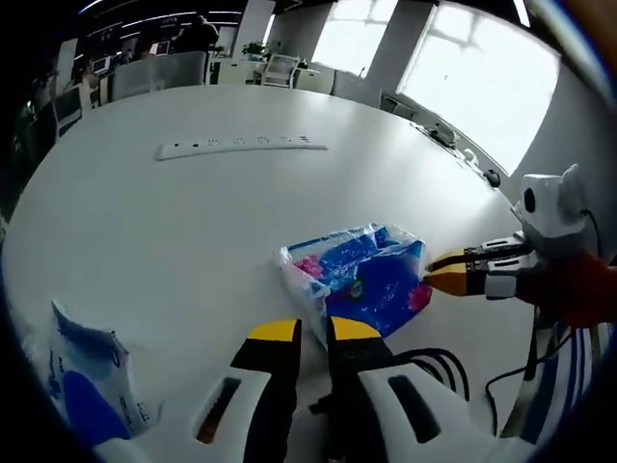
In terms of distance from the camera, does point column 319, row 338 exceed the blue tissue pack at column 359, row 277? Write 1 for yes and 0 for no.

0

Between point column 489, row 253 and point column 161, row 111, what's closest to the camera?

Point column 489, row 253.

What is the depth value of point column 397, row 80?

196.3 cm.

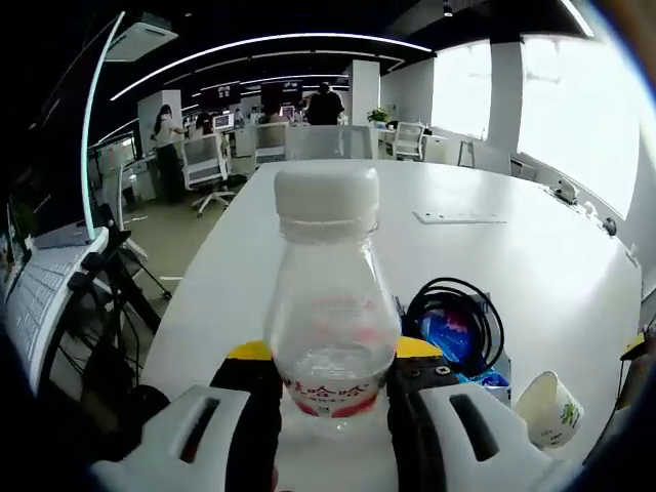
In terms of distance from the camera, does point column 406, row 141 exceed point column 411, row 119? Write 1 for yes and 0 for no.

0

Between point column 222, row 243 and point column 220, row 95, what's closest to the camera?

Point column 222, row 243.

What is the depth value of point column 295, row 75?

446.2 cm.

